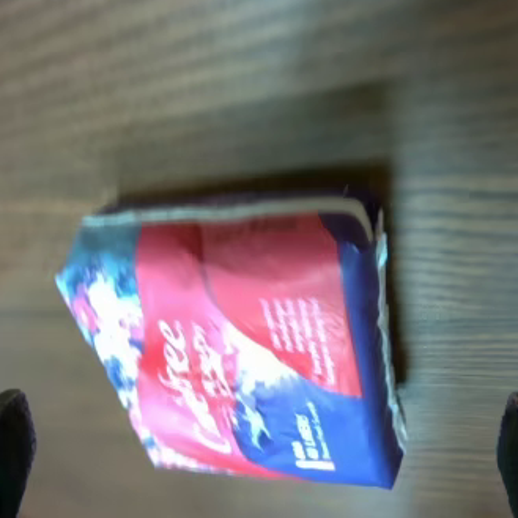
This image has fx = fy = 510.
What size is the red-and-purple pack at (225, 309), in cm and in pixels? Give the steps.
True span: about 11.6 cm
Endpoints: (215, 199), (241, 475)
Span in pixels = sqrt((241 - 215)^2 + (475 - 199)^2) = 277 px
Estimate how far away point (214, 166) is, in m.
0.21
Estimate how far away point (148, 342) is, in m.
0.19
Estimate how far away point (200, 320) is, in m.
0.18
